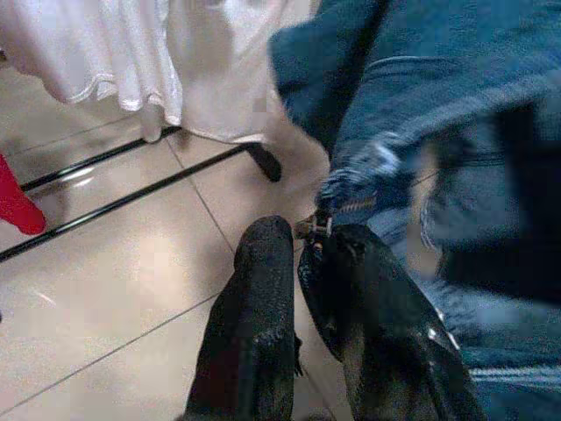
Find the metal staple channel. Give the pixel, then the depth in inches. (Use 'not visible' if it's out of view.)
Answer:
not visible
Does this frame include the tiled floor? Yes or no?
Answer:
yes
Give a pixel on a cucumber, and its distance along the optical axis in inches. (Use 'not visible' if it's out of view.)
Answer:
not visible
